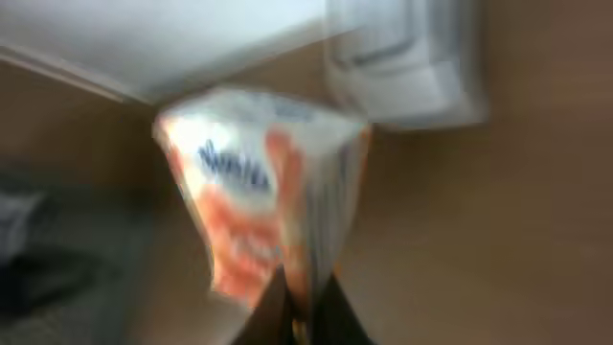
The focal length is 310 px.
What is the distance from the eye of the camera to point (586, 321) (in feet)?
0.58

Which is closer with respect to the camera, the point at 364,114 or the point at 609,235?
the point at 609,235

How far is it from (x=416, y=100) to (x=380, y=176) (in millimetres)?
76

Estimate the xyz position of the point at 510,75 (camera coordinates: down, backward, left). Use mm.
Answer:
(-74, -237, -160)

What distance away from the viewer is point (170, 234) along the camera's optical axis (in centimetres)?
51.6

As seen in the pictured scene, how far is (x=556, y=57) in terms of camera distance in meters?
0.22

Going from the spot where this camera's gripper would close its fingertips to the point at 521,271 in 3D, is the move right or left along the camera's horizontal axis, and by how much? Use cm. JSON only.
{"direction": "right", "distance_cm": 14.3}

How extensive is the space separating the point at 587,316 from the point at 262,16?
0.44 m

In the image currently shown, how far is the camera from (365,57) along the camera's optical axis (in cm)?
24.8

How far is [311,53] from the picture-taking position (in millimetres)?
400

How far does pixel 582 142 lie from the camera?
0.653ft

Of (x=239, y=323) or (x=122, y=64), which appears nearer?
(x=239, y=323)

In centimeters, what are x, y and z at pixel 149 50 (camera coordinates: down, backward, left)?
(-22.5, -57.4, 28.6)

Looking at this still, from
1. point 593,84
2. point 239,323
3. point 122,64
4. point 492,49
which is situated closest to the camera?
point 593,84

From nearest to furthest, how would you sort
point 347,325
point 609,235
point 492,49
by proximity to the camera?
point 347,325 → point 609,235 → point 492,49

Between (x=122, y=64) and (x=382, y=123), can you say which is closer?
(x=382, y=123)

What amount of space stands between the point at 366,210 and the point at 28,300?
34.2 cm

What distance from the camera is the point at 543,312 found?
0.19m

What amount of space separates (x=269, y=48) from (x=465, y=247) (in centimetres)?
38.1

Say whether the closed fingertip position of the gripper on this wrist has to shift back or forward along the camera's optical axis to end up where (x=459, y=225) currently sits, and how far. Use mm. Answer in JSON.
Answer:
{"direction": "forward", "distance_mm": 139}

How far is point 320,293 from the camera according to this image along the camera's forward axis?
0.08 meters

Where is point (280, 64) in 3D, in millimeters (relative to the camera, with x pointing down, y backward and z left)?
(-151, -439, 33)

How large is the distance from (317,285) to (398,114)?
0.22 m

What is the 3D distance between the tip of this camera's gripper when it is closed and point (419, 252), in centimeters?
18.2

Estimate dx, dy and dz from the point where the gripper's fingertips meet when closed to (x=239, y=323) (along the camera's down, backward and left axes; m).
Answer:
(0.142, -0.264, 0.074)

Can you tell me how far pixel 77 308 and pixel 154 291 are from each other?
18.1 centimetres

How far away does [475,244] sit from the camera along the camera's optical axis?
22.4 cm
